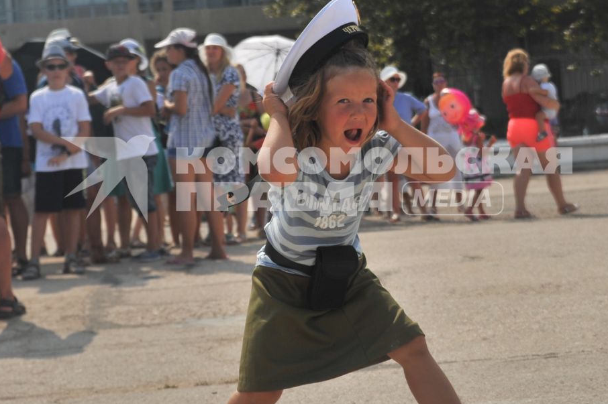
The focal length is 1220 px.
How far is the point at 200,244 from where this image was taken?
1254cm

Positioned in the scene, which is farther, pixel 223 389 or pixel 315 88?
pixel 223 389

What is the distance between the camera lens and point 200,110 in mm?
10582

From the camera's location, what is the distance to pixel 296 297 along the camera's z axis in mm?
3746

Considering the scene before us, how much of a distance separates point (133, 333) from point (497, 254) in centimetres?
372

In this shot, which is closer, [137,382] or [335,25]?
[335,25]

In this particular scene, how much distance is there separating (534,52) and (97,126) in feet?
111

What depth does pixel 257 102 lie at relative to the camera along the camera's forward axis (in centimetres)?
1262

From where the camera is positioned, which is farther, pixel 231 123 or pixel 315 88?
pixel 231 123

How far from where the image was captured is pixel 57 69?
33.8 feet

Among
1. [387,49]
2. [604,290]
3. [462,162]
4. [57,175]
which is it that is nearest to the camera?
[604,290]

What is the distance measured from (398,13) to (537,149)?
56.8ft

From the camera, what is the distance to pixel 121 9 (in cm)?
4741

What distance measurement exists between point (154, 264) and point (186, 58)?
186 cm

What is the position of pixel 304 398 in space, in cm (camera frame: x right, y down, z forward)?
(0, 85, 532)

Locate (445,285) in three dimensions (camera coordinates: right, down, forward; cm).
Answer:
(97, 57, 837)

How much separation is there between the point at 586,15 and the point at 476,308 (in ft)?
85.3

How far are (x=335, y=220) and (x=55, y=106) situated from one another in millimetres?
6995

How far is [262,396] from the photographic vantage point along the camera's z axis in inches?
150

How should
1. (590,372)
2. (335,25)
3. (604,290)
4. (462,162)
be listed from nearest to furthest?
1. (335,25)
2. (590,372)
3. (604,290)
4. (462,162)

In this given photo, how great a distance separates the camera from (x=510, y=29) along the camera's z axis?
100.0ft

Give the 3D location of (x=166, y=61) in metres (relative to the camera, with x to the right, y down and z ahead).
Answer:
(-1.37, -1.41, 12.22)

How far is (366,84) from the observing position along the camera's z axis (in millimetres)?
3542
